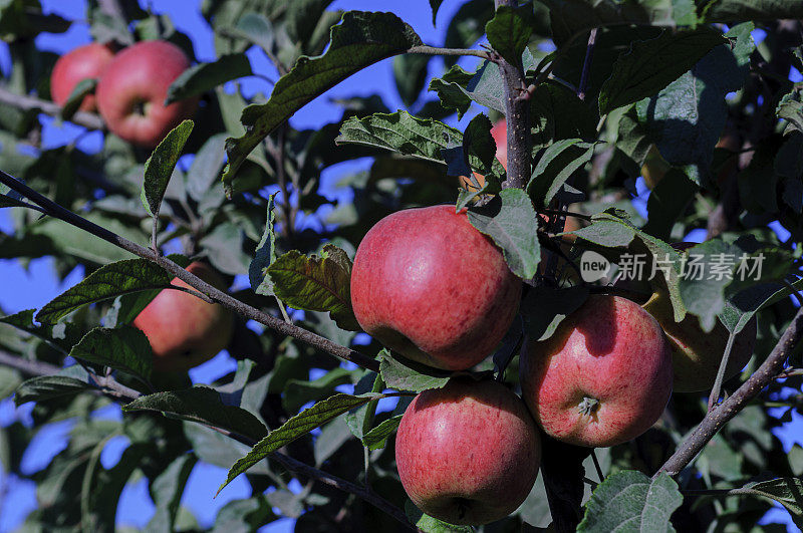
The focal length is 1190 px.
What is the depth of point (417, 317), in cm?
53.7
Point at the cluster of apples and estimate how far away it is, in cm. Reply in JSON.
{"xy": [556, 375], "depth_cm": 55.7}
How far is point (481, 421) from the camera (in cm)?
55.3
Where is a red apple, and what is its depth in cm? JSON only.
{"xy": [434, 288], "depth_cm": 53.6}
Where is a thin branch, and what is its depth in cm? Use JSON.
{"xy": [451, 51], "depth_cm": 54.1}
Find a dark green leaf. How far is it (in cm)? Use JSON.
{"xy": [322, 75], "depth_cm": 54.1}
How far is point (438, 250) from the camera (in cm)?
53.9
